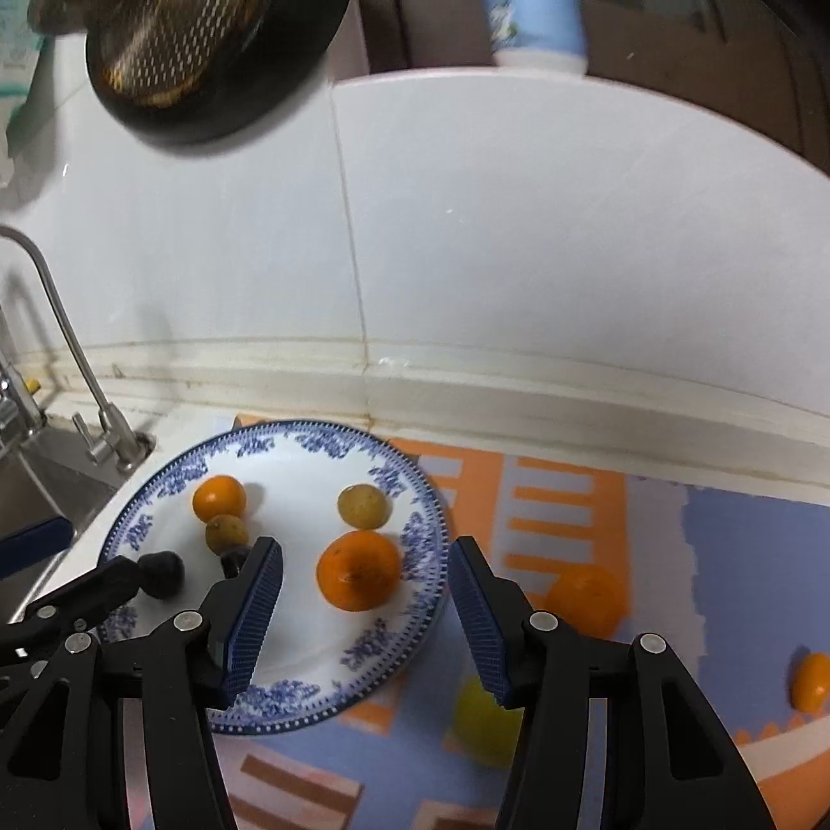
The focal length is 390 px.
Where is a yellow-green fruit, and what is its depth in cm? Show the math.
Pixel: (364, 505)
Edge pixels: (338, 506), (388, 506)
Apparent size = 388 − 338 = 50 px
Physical size ≈ 2.8 cm
Distance from the camera = focal length × physical size / apparent size = 390 × 2.8 / 50 = 21.8 cm
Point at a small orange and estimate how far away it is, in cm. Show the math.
Pixel: (360, 565)
Edge pixels: (316, 570), (400, 570)
Apparent size = 400 − 316 = 84 px
Physical size ≈ 3.9 cm
Distance from the camera = focal length × physical size / apparent size = 390 × 3.9 / 84 = 18.1 cm
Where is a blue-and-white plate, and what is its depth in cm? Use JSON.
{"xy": [325, 658], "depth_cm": 16.0}
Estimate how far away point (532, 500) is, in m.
0.22
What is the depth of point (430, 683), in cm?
15.1
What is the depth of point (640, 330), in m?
0.20
